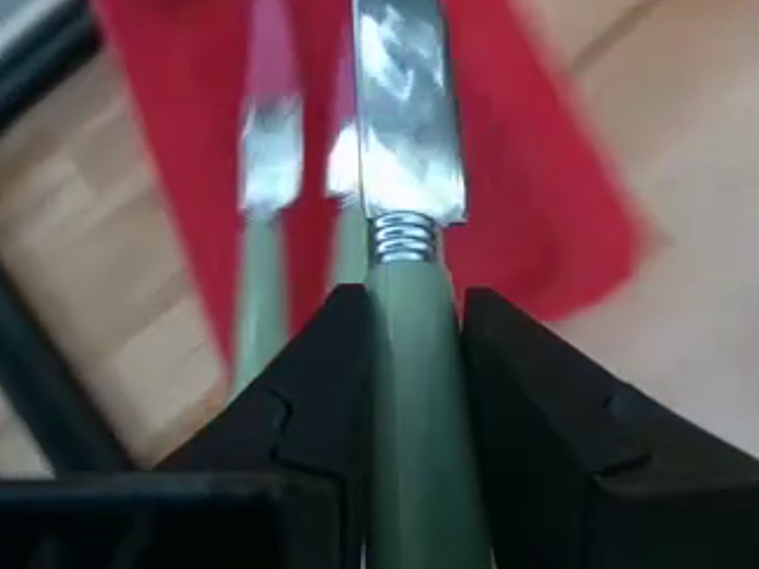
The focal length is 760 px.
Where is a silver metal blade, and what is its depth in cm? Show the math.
Position in the image: (404, 76)
Edges: (354, 32), (443, 26)
Size in the image = √((443 − 354)² + (32 − 26)²) = 89 px
True size ≈ 1.5 cm
Depth = focal length × true size / size in the image = 760 × 1.5 / 89 = 12.8 cm
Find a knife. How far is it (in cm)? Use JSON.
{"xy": [275, 97], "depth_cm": 28.2}
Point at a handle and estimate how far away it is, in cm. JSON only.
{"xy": [429, 539], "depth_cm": 8.3}
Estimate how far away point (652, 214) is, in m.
0.274
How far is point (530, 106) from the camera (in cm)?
24.2
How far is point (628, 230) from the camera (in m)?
0.209
